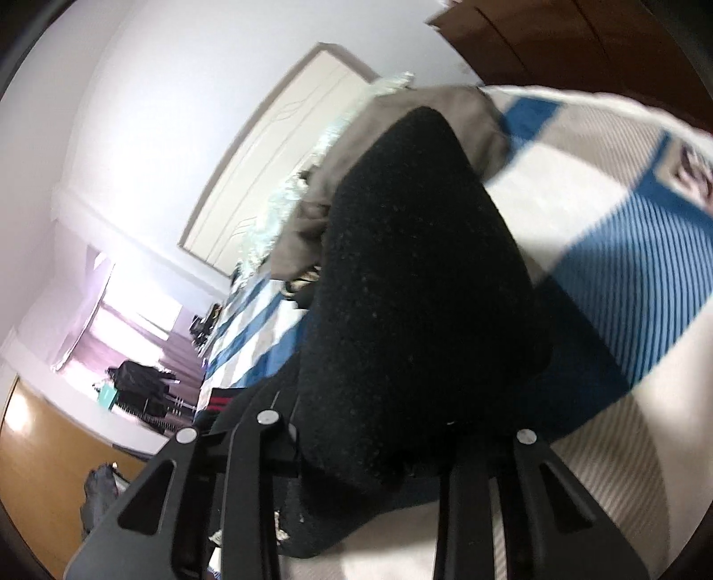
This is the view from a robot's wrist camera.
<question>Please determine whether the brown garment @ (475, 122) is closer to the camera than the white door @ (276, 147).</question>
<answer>yes</answer>
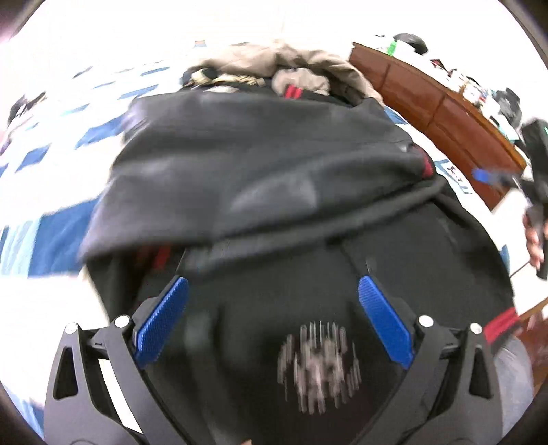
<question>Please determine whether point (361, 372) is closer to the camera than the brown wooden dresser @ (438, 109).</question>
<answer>yes</answer>
